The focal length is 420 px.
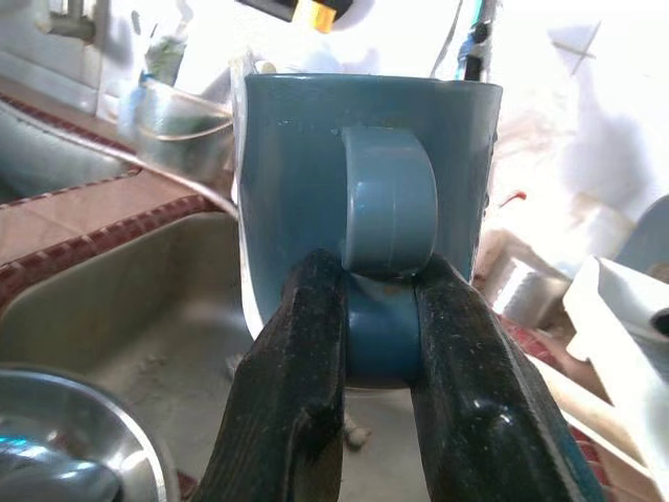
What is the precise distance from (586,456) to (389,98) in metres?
0.340

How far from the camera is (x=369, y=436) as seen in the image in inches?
18.31

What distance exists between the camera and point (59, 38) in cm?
60.3

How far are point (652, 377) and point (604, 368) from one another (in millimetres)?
50

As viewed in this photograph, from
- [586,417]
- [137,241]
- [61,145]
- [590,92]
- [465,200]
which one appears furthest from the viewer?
[61,145]

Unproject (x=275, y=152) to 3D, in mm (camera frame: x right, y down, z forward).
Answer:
(-15, -22, 101)

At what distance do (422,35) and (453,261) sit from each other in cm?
45.1

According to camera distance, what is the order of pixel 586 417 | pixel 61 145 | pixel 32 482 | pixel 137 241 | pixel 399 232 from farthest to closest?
pixel 61 145 → pixel 137 241 → pixel 586 417 → pixel 32 482 → pixel 399 232

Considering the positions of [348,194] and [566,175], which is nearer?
[348,194]

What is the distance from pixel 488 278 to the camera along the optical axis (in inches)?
19.90

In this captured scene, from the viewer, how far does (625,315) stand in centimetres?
45.0

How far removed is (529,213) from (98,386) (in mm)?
485

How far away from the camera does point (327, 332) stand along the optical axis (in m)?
0.068

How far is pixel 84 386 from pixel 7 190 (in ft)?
1.780

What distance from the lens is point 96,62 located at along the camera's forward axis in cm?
60.0

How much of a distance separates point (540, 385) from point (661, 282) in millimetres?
494

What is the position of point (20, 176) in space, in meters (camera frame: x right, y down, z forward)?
(-0.436, -0.092, 0.574)

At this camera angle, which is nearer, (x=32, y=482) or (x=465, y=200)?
(x=465, y=200)

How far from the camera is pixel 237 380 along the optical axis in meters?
0.064

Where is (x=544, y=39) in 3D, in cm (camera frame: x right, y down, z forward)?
(19.0, -18.6, 38.3)

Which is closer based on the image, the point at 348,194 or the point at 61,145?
the point at 348,194

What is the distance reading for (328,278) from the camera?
0.082m

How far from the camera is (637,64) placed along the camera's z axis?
44.9 centimetres
